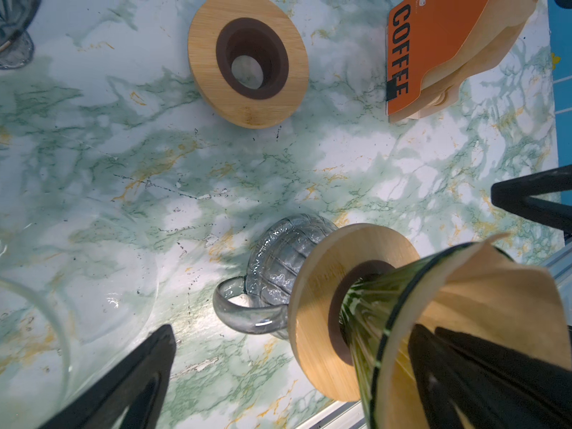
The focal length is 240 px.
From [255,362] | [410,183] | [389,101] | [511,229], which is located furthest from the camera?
[511,229]

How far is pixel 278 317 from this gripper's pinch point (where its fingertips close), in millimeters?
55

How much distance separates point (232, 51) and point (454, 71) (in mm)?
215

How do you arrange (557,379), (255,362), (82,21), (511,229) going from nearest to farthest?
(557,379)
(82,21)
(255,362)
(511,229)

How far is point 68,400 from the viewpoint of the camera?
0.618 feet

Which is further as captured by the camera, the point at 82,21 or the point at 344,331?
the point at 82,21

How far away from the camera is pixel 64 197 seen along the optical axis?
0.175 m

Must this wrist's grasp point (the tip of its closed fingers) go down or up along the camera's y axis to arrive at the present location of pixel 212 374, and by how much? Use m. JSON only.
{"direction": "down", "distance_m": 0.089}

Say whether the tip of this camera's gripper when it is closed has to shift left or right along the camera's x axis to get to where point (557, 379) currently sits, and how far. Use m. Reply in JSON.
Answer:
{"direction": "right", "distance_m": 0.075}

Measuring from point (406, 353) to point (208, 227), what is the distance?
16.6cm

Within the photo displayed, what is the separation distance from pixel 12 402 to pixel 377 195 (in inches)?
13.47

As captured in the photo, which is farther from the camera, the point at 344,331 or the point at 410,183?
the point at 410,183

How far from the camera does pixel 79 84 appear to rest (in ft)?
0.560

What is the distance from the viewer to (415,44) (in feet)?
0.775

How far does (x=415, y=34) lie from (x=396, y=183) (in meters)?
0.149

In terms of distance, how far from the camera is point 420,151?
301 mm

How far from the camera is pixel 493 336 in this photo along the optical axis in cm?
11.2

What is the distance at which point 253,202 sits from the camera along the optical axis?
22.6 centimetres

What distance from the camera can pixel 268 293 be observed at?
0.641ft

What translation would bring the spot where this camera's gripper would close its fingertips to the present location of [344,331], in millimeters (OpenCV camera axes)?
(32, 18, 44)

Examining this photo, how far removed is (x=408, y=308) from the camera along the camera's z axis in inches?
3.09

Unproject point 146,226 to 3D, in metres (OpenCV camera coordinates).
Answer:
(-0.112, 0.008, 0.196)

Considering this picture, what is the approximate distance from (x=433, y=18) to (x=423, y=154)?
140 mm

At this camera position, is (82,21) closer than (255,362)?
Yes

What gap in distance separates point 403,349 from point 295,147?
178mm

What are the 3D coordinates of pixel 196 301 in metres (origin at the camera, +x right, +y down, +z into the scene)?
(-0.078, 0.070, 0.215)

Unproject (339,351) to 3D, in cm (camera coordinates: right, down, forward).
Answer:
(3.1, 7.3, 14.2)
